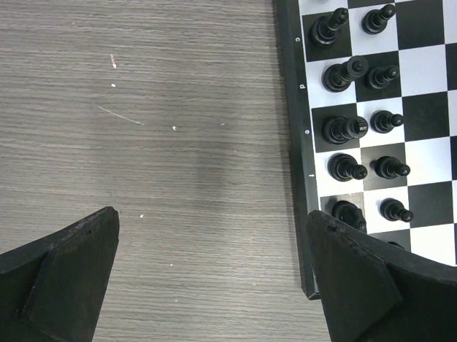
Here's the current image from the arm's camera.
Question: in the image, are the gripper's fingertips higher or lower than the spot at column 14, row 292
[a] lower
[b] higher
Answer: b

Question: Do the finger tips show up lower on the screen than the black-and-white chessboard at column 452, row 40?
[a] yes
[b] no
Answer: a

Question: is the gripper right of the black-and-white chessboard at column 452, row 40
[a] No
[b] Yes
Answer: a

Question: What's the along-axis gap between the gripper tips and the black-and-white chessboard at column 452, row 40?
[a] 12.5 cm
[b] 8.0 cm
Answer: a

